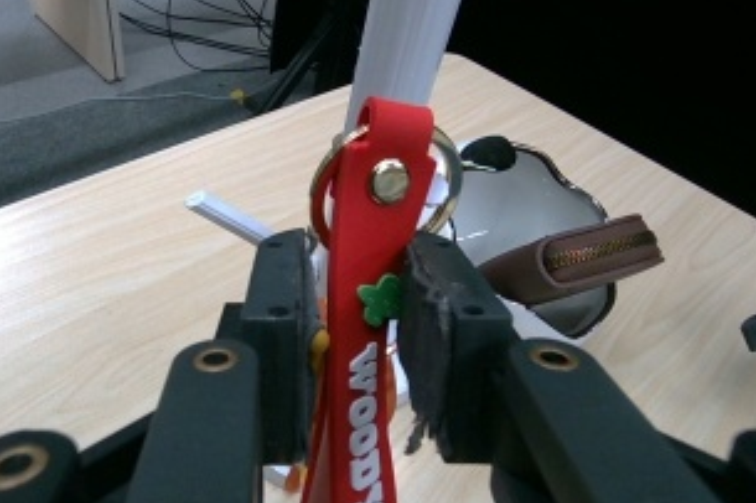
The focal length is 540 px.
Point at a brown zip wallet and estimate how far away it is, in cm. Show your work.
Position in the image: (581, 258)
Edge pixels: (561, 234), (580, 290)
Size in the image = sqrt((580 - 561)**2 + (290 - 234)**2) = 59 px
Actual size ~ 2.6 cm
Depth = focal length * actual size / size in the image = 540 * 2.6 / 59 = 23.8 cm
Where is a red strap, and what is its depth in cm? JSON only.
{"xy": [350, 489], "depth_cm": 9.8}
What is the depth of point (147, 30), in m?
1.95
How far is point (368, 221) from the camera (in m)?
0.10
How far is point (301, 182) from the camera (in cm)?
44.2
